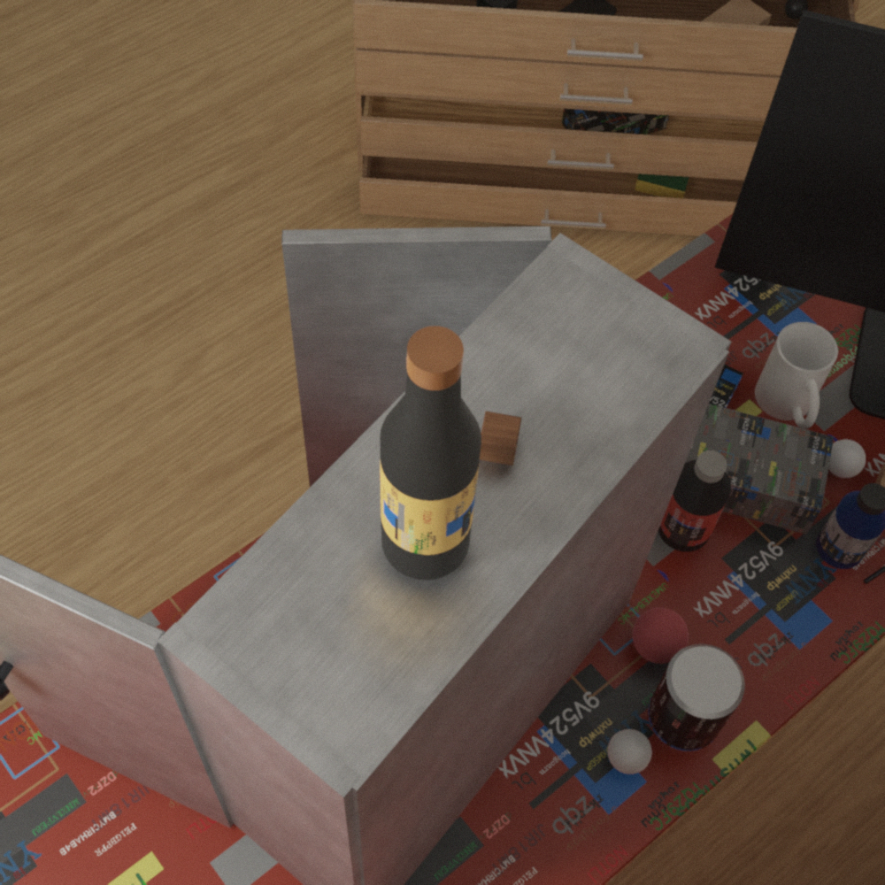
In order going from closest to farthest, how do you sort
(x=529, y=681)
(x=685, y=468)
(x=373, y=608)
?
(x=373, y=608)
(x=529, y=681)
(x=685, y=468)

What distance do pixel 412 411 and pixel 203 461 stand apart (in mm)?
1662

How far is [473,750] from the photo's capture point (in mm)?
1106

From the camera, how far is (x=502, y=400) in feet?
3.122

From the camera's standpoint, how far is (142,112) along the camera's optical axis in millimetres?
2746

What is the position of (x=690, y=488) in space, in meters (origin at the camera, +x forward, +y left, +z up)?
(1.331, -0.251, -0.046)

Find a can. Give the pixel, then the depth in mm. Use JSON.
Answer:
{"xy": [696, 696], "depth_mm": 1226}

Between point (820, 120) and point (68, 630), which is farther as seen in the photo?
point (820, 120)

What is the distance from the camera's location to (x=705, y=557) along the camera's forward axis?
1420 mm

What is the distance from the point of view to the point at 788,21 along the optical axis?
230.6 centimetres

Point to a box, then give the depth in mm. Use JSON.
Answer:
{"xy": [767, 466], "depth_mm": 1409}

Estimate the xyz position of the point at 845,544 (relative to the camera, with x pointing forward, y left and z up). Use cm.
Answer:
(137.5, -42.2, -10.7)

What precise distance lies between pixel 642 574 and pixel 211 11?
78.34 inches

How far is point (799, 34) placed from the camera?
120.4cm

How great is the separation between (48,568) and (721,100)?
55.83 inches

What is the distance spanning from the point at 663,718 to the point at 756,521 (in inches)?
11.00

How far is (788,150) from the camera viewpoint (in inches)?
52.20

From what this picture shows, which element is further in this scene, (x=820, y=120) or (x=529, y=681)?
(x=820, y=120)

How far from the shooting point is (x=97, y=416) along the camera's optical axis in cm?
237.6
